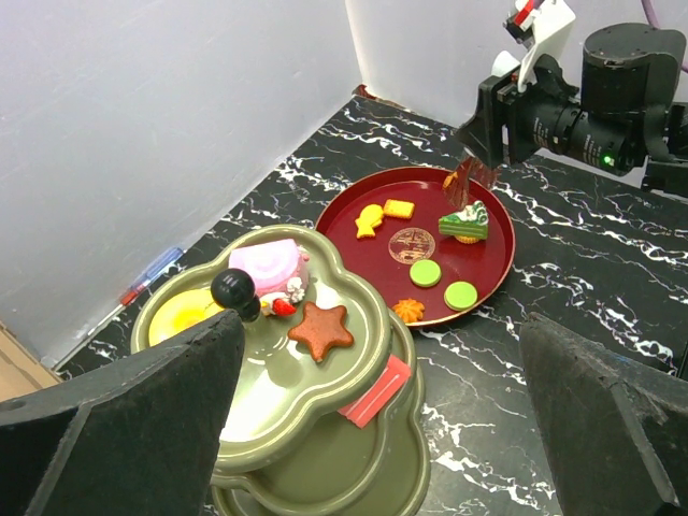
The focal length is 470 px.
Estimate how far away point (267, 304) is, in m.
0.357
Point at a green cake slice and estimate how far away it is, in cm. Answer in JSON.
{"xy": [463, 223], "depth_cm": 67.6}
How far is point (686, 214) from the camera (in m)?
0.704
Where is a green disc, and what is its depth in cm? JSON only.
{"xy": [425, 269], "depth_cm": 67.6}
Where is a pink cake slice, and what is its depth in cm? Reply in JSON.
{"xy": [270, 260], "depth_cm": 36.9}
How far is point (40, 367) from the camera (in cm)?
43.6
